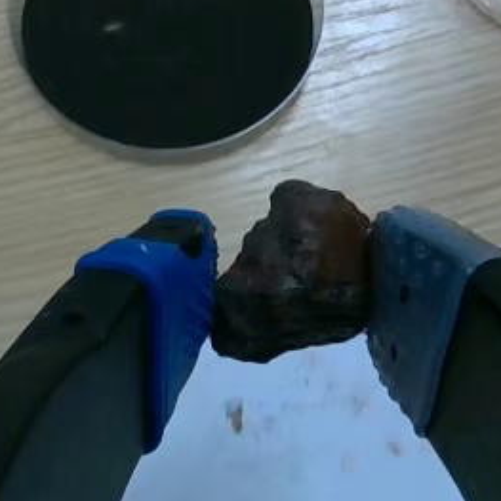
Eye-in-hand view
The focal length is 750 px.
1. Wider than 4 centimetres? I mean the small dark stone at (296, 286). True or false?
false
2. How far off is the small dark stone at (296, 286) from whoever took this picture?
13.5 centimetres
